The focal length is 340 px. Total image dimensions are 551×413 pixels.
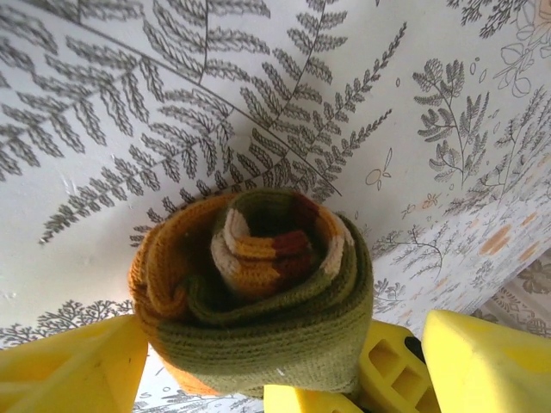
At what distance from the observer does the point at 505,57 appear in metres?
0.132

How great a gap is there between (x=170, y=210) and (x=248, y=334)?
0.041 metres

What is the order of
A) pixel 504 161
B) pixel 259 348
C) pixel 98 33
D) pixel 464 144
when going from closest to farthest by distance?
pixel 98 33 → pixel 259 348 → pixel 464 144 → pixel 504 161

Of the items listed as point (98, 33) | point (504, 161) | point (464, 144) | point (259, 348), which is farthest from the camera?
point (504, 161)

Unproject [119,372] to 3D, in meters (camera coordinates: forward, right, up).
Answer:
(0.080, -0.038, -0.040)

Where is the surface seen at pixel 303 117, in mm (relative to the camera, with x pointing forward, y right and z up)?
(98, 7, 26)

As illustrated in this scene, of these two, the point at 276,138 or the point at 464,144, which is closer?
the point at 276,138

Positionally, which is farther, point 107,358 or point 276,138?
point 276,138

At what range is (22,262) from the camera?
82 mm

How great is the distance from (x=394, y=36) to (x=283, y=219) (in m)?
0.062

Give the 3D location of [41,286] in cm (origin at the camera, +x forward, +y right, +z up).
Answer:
(9.0, -6.4, -2.2)

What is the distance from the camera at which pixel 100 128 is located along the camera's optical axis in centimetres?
7.1

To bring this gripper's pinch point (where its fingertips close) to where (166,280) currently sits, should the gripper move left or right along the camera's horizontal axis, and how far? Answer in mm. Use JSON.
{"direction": "left", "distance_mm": 30}

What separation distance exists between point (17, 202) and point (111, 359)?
4.1 centimetres

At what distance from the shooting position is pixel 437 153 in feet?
0.506

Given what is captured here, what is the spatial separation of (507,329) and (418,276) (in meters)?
0.205

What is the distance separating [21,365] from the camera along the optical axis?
0.070 meters

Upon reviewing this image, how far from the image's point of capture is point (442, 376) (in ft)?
0.275

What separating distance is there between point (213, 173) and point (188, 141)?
13 millimetres

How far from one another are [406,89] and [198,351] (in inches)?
4.07

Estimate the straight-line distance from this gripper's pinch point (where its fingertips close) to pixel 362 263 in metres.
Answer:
0.029

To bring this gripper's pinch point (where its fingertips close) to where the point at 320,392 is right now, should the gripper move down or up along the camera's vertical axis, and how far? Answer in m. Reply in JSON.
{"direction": "down", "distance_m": 0.029}

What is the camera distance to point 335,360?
9.2 cm

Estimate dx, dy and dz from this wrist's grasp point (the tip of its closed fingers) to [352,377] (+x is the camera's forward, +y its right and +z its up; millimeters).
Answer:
(22, 24, -25)

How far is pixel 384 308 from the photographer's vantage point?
27.9cm

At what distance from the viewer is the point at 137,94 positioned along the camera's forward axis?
0.231ft

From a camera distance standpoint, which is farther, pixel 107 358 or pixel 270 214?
pixel 270 214
